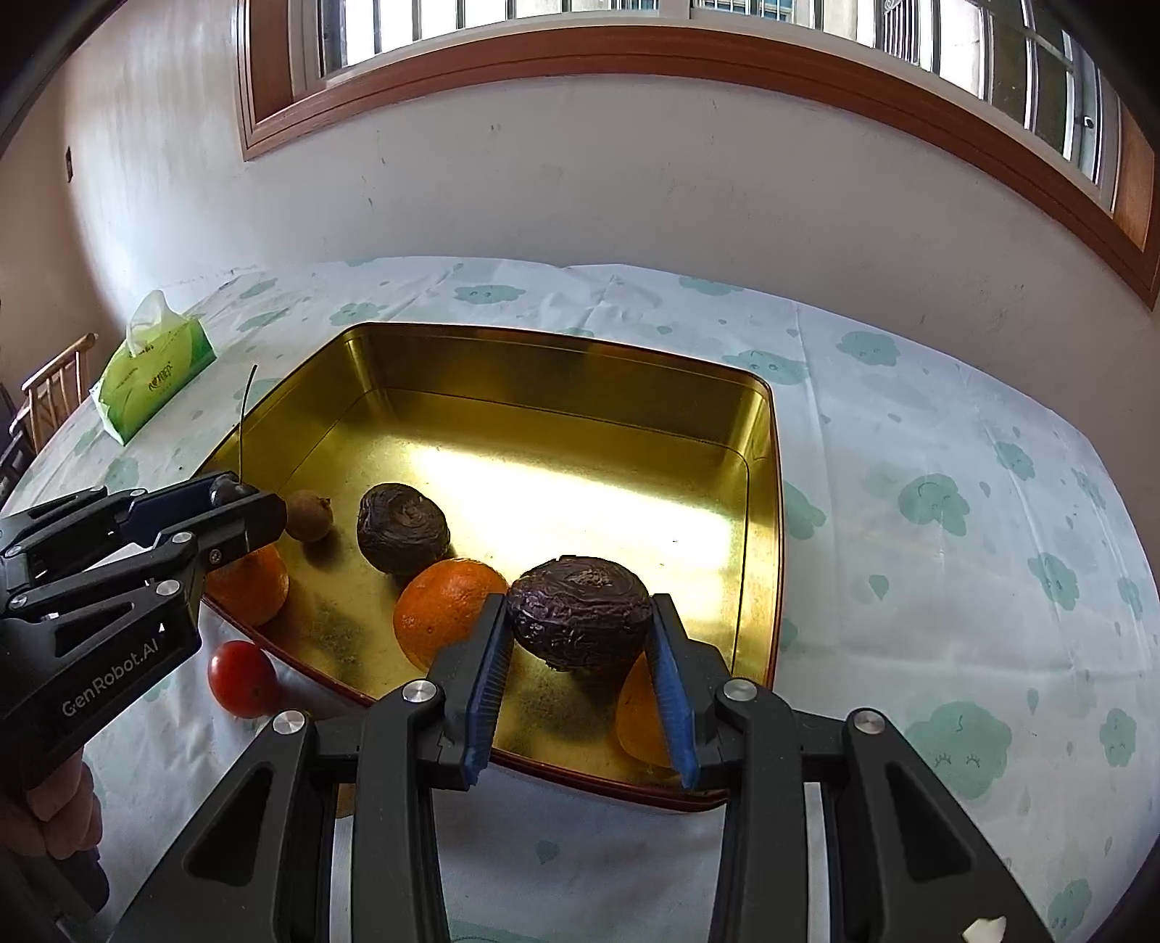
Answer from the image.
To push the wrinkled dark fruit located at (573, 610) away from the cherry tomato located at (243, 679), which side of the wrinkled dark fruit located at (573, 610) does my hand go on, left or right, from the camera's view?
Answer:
left
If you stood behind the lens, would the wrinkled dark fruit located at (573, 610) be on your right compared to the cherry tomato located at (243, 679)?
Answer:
yes
